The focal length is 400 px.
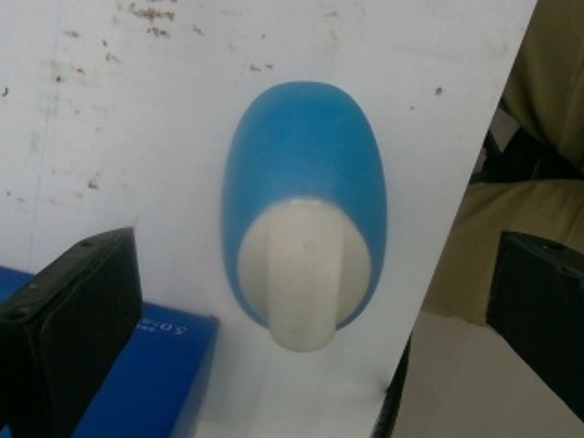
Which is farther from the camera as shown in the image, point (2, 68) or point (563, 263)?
point (2, 68)

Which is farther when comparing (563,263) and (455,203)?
(455,203)

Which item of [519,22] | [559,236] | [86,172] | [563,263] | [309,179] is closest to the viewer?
[563,263]

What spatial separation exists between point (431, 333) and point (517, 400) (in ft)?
0.947

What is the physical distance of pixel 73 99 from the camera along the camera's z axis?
269mm

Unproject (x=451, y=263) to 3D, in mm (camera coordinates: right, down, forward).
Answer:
(171, 48, 433)

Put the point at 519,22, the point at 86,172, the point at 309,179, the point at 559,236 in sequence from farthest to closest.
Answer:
1. the point at 559,236
2. the point at 86,172
3. the point at 519,22
4. the point at 309,179

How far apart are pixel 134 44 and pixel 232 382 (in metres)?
0.261

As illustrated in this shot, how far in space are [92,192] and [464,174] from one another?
26.5 cm

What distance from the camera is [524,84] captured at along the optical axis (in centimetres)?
40.5

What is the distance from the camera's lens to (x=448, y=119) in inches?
10.61

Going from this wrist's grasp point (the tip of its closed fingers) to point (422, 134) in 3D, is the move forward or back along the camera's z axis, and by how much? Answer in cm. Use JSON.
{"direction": "forward", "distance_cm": 15.8}

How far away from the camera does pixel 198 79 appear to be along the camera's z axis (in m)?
0.266

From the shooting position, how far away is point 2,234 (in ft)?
0.955

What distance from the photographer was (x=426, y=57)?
26.1 cm

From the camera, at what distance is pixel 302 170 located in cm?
10.9

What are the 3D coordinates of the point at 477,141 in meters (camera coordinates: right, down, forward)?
(0.125, -0.052, 0.273)

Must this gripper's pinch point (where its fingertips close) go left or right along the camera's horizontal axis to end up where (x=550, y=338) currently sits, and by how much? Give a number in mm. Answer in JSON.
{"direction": "right", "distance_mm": 47}

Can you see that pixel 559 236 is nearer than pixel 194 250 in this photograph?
No

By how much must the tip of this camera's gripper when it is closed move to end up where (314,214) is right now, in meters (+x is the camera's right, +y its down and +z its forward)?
(0.001, -0.009, -0.019)

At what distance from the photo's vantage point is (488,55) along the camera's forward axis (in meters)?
0.261

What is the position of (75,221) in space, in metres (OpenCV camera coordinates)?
(-0.162, 0.002, 0.288)

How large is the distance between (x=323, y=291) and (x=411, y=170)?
20.9 centimetres

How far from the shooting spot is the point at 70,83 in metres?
0.267

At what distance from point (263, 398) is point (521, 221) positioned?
1.011ft

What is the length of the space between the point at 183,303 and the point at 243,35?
0.198 meters

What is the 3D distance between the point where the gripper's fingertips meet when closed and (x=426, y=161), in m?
0.190
